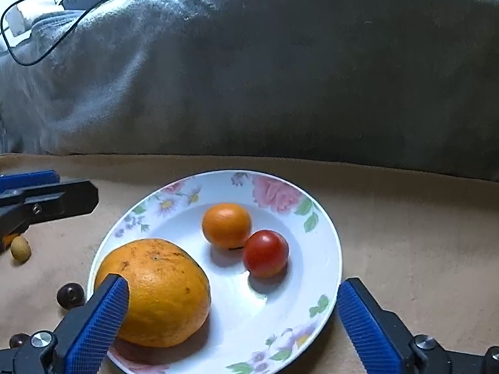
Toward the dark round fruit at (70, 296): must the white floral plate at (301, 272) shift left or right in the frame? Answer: left
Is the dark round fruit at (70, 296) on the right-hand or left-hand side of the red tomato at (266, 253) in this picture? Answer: left
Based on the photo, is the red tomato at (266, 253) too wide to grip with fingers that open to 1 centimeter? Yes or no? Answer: Yes
